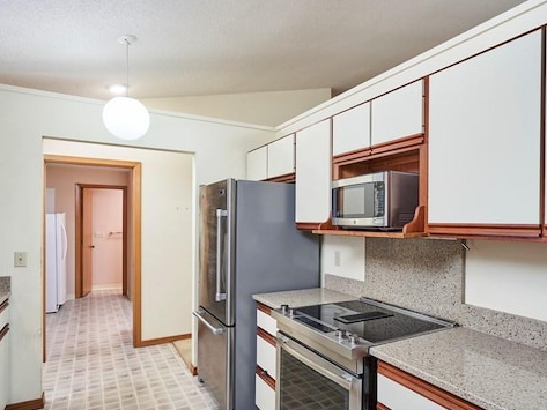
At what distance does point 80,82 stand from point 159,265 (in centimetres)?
217

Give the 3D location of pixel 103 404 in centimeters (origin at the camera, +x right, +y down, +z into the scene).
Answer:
(-129, 153, 289)

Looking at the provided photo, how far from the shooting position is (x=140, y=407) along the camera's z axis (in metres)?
2.85

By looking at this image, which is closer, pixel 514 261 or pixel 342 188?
pixel 514 261

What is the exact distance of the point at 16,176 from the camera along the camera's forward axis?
9.29 feet

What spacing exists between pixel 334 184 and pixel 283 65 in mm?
1240

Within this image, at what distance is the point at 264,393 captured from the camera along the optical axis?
250 centimetres

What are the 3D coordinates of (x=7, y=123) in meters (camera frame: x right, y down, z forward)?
(-1.86, -0.57, 2.83)

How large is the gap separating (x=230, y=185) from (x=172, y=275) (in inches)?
87.7

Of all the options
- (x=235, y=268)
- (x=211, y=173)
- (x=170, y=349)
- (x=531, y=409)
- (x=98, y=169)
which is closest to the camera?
(x=531, y=409)

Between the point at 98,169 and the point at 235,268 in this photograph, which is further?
the point at 98,169

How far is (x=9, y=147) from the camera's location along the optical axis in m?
2.82

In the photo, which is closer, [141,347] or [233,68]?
[233,68]

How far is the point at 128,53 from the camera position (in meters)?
2.43

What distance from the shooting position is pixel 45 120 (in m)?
2.91

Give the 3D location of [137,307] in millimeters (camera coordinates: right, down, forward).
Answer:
(-1510, 1159, 4245)

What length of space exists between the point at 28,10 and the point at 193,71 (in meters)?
1.15

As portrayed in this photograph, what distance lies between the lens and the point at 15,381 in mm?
2799

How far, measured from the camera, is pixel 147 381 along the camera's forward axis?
330cm

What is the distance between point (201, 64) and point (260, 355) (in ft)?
6.96

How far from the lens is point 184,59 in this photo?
2.62 metres

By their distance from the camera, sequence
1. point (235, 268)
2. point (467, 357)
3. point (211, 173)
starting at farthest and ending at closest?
point (211, 173)
point (235, 268)
point (467, 357)

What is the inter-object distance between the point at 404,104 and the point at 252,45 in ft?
3.77
